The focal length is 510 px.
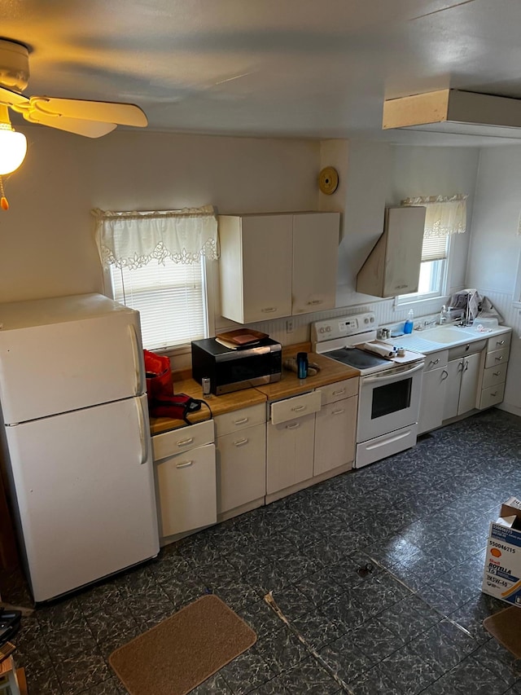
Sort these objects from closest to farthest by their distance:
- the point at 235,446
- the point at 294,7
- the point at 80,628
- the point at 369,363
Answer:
the point at 294,7 < the point at 80,628 < the point at 235,446 < the point at 369,363

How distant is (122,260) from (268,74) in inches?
73.0

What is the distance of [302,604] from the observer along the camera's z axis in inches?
110

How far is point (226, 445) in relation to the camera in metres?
3.34

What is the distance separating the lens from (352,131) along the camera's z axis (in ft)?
11.0

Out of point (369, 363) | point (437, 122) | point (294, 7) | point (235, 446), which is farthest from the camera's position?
point (369, 363)

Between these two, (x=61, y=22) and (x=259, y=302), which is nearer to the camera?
(x=61, y=22)

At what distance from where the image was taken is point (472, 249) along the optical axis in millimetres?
5309

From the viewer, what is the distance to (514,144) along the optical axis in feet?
15.3

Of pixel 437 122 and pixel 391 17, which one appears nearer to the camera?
pixel 391 17

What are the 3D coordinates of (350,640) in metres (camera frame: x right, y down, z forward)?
(0.46, 1.49, 2.58)

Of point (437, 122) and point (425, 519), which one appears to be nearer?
point (437, 122)

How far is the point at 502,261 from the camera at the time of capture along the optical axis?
5047 mm

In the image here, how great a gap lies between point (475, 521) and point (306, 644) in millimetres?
1591

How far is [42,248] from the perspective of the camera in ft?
9.89

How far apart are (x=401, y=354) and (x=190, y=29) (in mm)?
3422

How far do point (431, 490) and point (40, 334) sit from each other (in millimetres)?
2983

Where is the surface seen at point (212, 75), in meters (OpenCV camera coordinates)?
(-0.16, -0.90, 1.67)

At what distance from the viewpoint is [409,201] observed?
15.0ft

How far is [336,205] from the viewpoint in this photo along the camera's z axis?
395cm

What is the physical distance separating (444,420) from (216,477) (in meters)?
2.54

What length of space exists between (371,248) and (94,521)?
9.73 ft

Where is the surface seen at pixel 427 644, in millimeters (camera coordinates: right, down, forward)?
(841, 1494, 2555)
